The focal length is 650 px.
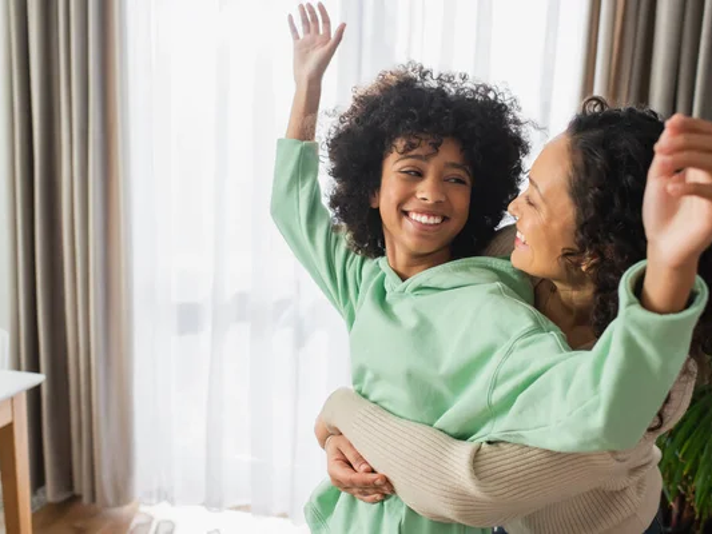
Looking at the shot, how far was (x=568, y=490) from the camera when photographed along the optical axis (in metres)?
0.80

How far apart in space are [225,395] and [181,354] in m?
0.24

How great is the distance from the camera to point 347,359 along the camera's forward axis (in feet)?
7.76

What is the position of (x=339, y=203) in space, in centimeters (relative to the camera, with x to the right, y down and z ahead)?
(-3, -12, 123)

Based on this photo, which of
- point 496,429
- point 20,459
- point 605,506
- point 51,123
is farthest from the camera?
point 51,123

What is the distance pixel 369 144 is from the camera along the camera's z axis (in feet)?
3.80

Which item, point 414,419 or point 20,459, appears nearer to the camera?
point 414,419

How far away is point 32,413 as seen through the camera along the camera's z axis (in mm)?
2587

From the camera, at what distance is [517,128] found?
3.82 ft

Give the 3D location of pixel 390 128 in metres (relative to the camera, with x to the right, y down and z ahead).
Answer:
(0.06, -0.23, 1.10)

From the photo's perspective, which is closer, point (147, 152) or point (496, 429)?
point (496, 429)

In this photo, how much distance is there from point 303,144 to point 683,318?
2.66 ft

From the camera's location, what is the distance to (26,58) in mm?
2320

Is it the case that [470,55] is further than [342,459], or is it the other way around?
[470,55]

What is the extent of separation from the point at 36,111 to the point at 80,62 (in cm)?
24

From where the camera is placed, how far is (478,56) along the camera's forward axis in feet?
6.70

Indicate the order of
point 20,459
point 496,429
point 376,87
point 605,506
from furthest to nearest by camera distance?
point 20,459
point 376,87
point 605,506
point 496,429

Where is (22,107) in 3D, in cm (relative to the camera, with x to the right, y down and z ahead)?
(-119, -57, 233)

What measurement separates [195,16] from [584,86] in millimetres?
1327

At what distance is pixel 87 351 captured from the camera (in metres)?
2.47

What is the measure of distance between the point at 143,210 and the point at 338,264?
1.47 m

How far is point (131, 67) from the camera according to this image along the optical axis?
232cm

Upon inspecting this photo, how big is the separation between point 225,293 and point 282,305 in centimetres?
22
